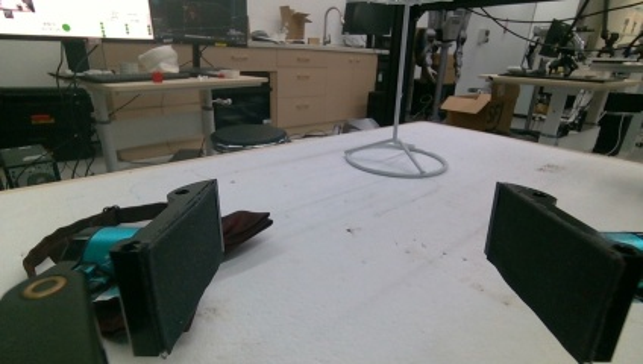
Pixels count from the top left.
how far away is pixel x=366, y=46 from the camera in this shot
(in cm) 353.6 cm
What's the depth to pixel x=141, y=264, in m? 0.061 m
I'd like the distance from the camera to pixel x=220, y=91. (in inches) 102.7 in
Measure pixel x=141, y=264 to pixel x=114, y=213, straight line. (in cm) 22.3 cm
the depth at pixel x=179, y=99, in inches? 88.3 in
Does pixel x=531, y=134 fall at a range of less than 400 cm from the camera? Yes
